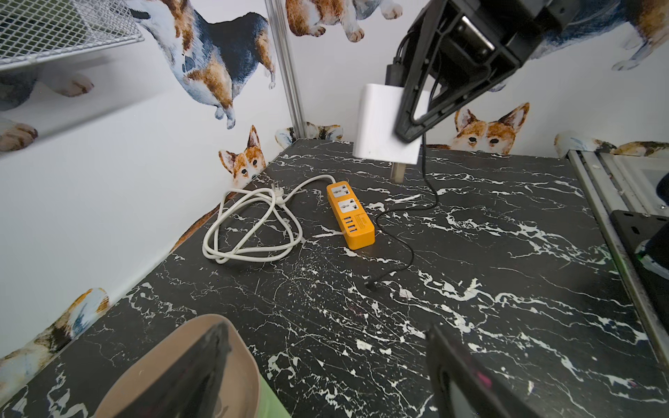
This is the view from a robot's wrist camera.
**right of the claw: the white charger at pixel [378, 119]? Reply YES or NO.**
YES

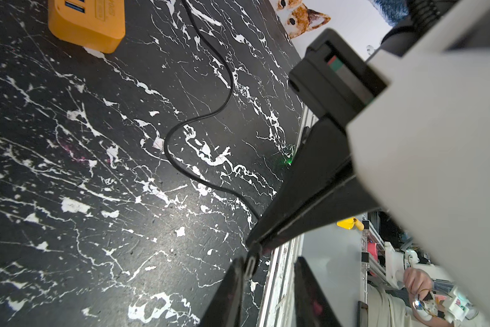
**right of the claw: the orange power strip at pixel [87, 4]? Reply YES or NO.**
NO

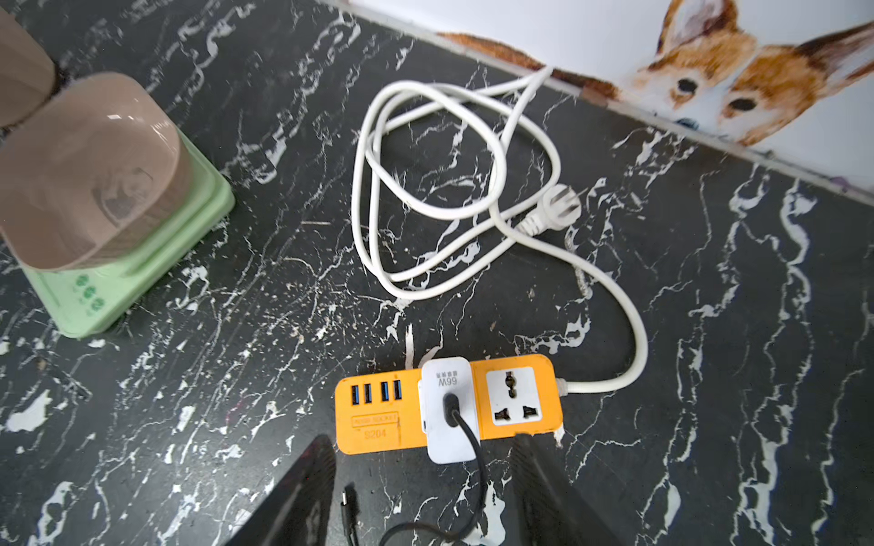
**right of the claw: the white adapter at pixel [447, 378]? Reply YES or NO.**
YES

